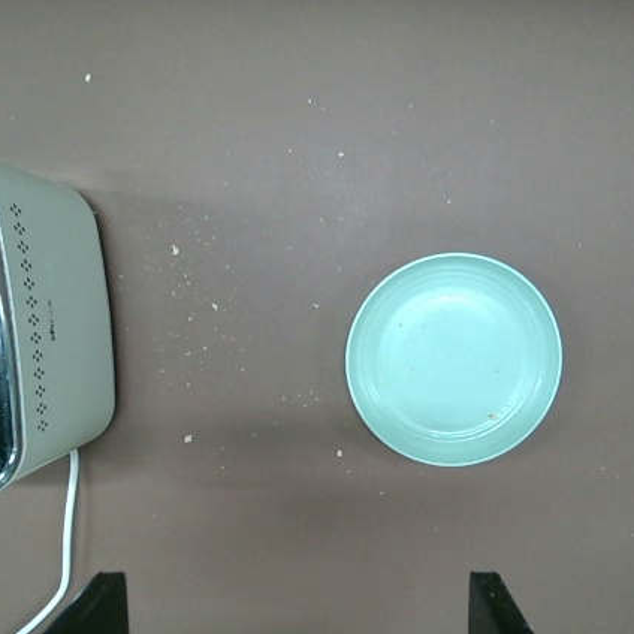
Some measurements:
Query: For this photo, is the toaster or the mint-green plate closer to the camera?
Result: toaster
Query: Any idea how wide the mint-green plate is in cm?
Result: 19.7
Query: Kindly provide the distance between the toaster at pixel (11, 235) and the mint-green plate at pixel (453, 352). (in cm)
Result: 37.6
